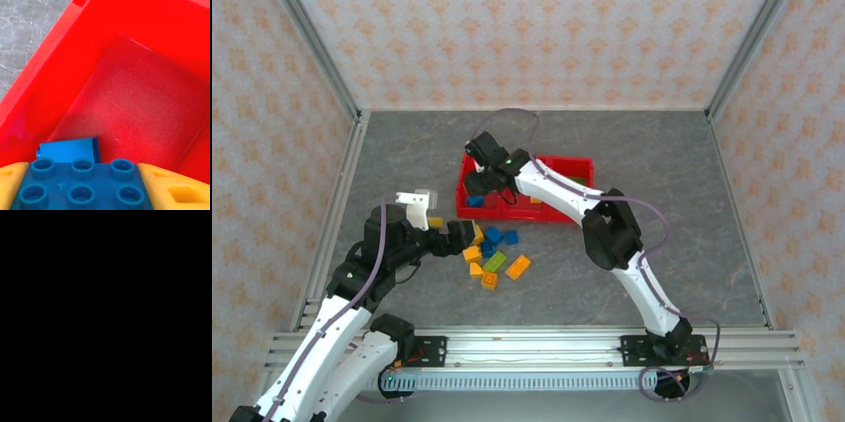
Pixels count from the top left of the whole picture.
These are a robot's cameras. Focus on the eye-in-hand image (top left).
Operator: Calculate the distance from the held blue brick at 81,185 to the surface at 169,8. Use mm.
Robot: 101 millimeters
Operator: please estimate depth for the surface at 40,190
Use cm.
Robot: 6.9 centimeters
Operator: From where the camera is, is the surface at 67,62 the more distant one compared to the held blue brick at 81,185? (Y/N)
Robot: Y
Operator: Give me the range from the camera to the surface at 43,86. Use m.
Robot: 0.117 meters
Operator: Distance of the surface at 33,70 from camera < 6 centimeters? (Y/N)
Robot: N
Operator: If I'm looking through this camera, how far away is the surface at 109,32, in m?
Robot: 0.158 meters
